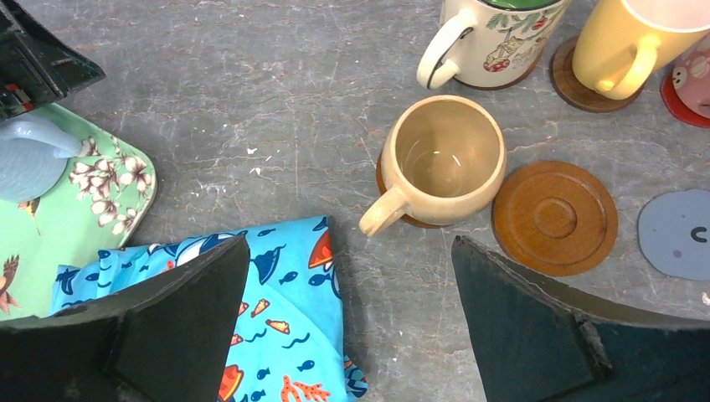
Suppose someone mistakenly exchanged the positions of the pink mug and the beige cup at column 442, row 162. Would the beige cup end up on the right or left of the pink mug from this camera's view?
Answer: Right.
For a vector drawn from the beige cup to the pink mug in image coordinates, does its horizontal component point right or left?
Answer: Right.
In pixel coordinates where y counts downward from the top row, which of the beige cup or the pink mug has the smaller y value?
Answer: The pink mug.
